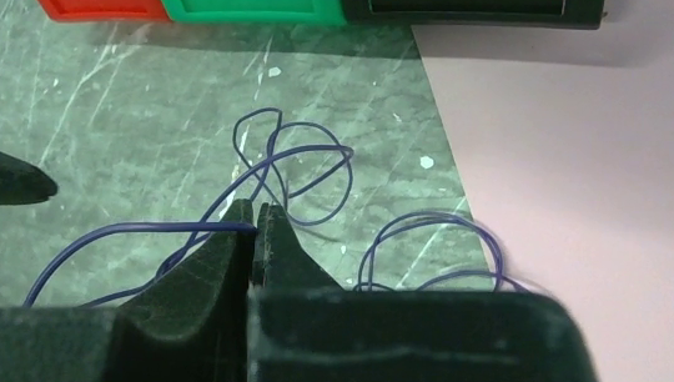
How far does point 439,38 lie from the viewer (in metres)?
0.30

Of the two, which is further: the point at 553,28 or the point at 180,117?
the point at 180,117

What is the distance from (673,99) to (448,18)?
10.6cm

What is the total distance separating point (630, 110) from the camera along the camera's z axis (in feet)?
0.86

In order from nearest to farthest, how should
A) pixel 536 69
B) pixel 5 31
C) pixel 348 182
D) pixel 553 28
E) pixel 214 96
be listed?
1. pixel 553 28
2. pixel 536 69
3. pixel 348 182
4. pixel 214 96
5. pixel 5 31

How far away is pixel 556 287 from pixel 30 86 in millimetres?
415

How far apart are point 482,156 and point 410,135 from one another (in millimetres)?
40

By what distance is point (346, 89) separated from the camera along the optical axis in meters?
0.32

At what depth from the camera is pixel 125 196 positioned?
1.254ft

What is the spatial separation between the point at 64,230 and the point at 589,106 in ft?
1.20

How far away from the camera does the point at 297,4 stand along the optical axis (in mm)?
288

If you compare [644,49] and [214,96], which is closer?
[644,49]

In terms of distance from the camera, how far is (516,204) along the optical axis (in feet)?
0.92

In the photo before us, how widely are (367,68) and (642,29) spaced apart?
0.14 meters

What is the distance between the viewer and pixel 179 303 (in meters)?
0.08

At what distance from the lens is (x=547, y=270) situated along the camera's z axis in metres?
0.28

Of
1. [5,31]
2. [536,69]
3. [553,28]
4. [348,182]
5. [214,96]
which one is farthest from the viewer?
[5,31]

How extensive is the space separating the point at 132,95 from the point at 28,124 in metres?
0.12

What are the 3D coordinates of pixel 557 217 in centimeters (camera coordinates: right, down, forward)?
(10.5, 1.2, 27.4)

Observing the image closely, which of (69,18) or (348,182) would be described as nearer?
(348,182)

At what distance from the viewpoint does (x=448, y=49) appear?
29.5 centimetres

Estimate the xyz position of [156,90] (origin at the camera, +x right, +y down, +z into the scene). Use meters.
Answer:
(-0.130, -0.072, 0.374)

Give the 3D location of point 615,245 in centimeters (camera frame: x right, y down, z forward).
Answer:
(12.7, 2.4, 26.4)
